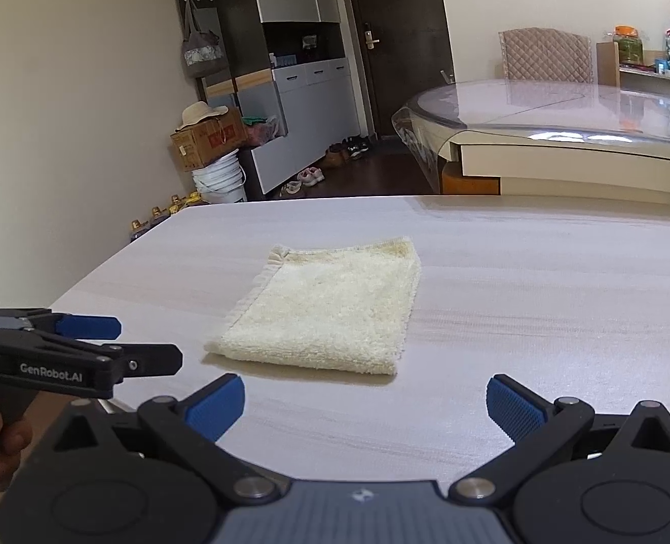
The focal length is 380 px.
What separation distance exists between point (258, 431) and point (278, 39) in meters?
3.144

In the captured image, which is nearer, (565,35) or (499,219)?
(499,219)

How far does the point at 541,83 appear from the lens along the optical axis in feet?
2.530

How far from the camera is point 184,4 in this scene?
1.870 metres

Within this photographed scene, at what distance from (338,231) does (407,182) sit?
2.105m

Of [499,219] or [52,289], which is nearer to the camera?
[499,219]

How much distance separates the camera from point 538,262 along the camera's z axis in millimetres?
292

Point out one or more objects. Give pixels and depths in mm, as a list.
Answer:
- towel [328,307]: 266 mm

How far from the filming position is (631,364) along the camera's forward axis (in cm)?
17.5

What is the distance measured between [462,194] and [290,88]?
7.866 ft

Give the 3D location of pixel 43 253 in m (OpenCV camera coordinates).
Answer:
(-1.409, -0.112, 1.408)

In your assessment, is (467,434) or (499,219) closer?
(467,434)

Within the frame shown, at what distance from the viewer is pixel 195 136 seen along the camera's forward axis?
1.910m

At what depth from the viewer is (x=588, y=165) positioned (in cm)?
35.2

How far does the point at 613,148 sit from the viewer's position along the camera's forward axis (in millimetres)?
322

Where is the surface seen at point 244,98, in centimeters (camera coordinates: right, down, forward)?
(-66.6, -124.8, 244.5)

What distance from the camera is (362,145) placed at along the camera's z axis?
319.1 centimetres

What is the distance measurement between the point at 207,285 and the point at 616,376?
371 mm
